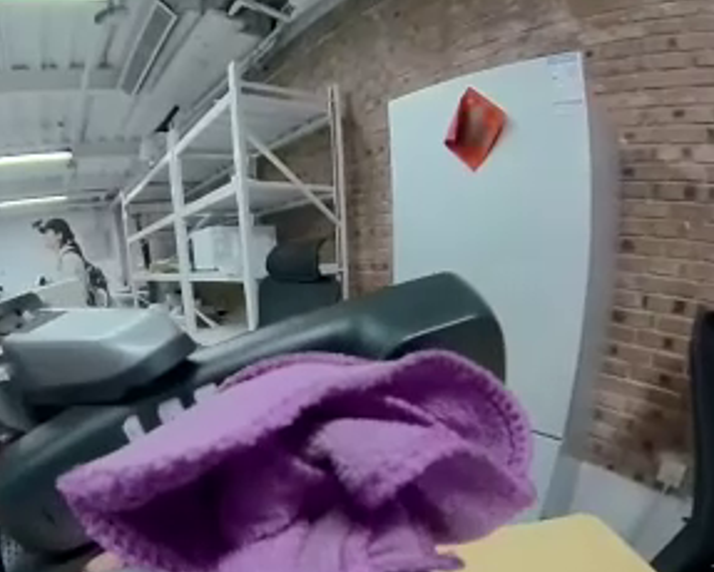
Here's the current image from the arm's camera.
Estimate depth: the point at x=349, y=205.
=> About 7.0 feet
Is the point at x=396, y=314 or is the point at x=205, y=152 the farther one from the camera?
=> The point at x=205, y=152
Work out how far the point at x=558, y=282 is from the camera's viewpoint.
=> About 2.6 feet
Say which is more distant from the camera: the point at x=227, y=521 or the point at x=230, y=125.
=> The point at x=230, y=125
